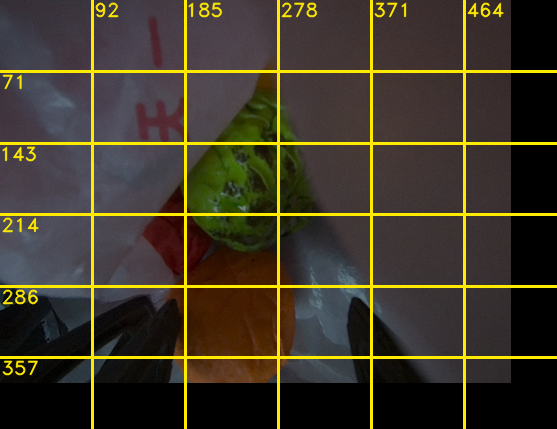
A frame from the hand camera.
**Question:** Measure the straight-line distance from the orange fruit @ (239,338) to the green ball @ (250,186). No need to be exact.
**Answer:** Approximately 7 cm.

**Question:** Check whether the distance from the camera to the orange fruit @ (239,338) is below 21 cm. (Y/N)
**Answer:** Y.

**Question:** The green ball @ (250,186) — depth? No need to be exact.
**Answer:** Approximately 8 cm.

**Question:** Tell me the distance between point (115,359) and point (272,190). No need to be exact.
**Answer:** Approximately 7 cm.

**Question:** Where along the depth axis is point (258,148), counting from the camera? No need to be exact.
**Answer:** Approximately 8 cm.

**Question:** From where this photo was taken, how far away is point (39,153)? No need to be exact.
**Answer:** Approximately 6 cm.

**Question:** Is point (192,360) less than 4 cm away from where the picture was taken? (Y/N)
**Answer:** N.

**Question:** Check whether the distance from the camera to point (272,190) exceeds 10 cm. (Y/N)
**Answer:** N.

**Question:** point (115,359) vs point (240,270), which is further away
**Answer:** Point (240,270).

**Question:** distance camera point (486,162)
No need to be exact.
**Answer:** Approximately 10 cm.

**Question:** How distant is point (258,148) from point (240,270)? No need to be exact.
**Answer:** Approximately 6 cm.

